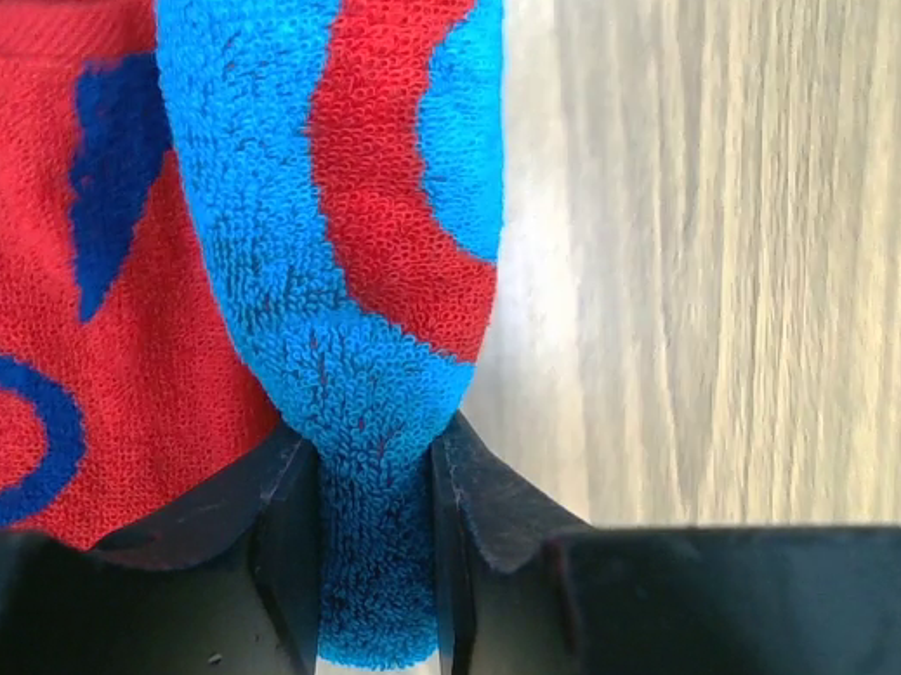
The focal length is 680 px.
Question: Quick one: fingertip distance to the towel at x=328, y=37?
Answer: I'd put it at 8.2 cm.

